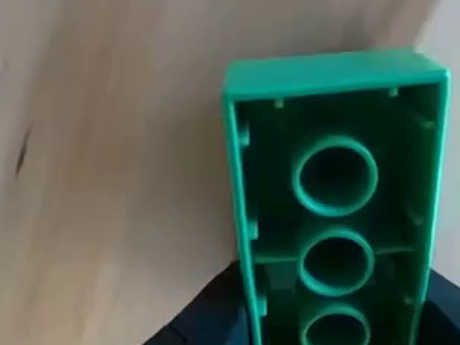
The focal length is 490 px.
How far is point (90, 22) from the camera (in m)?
0.084
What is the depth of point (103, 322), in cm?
11.4
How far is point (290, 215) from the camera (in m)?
0.086
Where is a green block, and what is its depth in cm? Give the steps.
Pixel: (336, 114)
Edge pixels: (238, 233), (433, 222)
Span in pixels = sqrt((433 - 238)**2 + (233 - 222)**2) = 195 px
True span ~ 3.0 cm
Depth = focal length * true span / span in pixels = 490 * 3.0 / 195 = 7.5 cm
